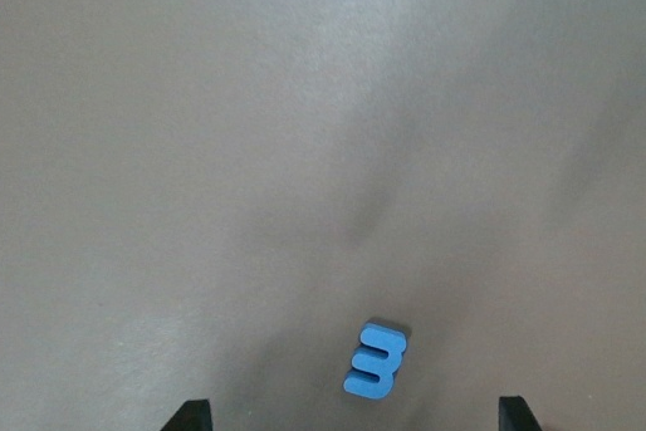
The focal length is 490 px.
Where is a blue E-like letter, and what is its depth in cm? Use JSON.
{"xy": [376, 361], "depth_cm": 24.3}
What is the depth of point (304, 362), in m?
0.251
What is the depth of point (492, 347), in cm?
25.5
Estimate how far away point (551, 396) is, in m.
0.262
